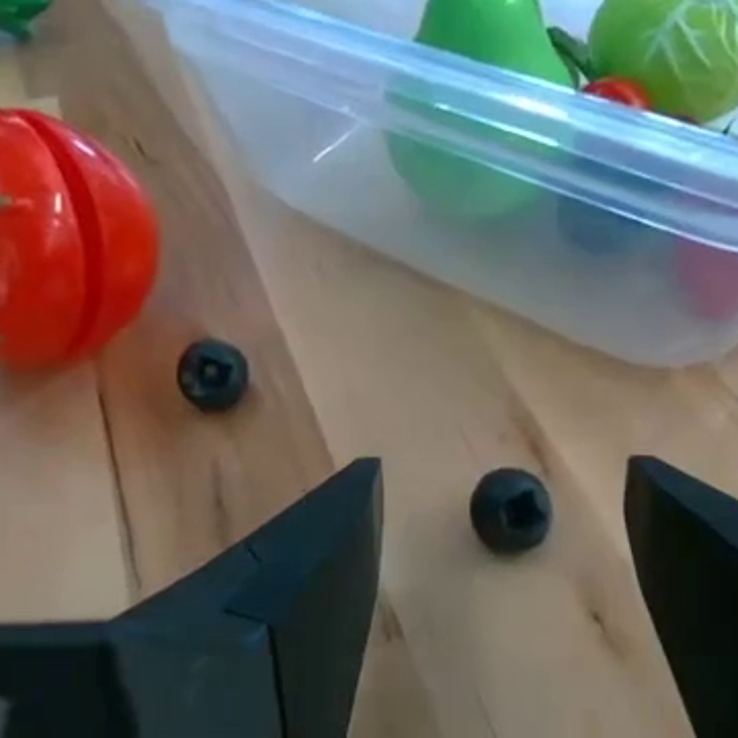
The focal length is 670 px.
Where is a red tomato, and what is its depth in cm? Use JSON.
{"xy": [23, 259], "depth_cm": 12.6}
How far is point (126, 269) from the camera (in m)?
0.141
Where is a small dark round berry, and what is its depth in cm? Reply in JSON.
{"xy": [511, 499], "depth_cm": 12.5}
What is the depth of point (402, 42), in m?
0.114
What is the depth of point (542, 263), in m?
0.176
